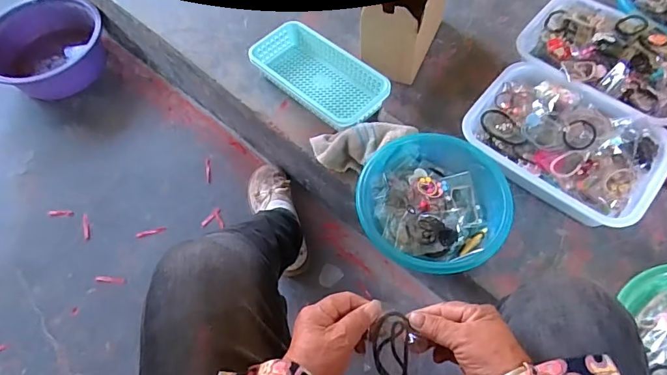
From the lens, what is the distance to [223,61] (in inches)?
35.23

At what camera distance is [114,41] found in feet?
3.777

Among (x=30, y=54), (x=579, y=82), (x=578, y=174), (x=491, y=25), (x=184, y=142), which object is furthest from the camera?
(x=30, y=54)

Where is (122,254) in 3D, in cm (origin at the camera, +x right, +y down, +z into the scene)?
(-42.6, 13.6, 89.4)

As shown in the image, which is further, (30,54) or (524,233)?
(30,54)

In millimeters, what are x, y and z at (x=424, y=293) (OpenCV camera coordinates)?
(171, 201, 834)

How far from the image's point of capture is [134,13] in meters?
0.979

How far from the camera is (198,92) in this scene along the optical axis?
3.308 ft

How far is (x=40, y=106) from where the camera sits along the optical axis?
1.056 metres

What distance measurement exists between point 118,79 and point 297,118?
0.541 metres

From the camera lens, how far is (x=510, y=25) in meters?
0.907

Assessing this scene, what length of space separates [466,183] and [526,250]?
14.0 cm

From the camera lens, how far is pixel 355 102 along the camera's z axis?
2.617ft

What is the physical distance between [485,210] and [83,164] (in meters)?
0.854

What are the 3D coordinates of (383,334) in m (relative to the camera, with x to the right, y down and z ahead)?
(0.049, 0.143, 0.428)

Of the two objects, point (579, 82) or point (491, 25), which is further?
point (491, 25)

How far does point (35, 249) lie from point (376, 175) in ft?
2.331

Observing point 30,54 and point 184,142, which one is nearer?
point 184,142

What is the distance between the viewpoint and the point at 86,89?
1077 millimetres

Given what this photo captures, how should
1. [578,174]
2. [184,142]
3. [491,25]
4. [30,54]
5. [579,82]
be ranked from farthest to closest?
[30,54]
[184,142]
[491,25]
[579,82]
[578,174]

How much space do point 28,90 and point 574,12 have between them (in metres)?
1.201

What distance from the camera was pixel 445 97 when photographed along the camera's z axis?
843mm

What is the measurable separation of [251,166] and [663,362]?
2.553 ft
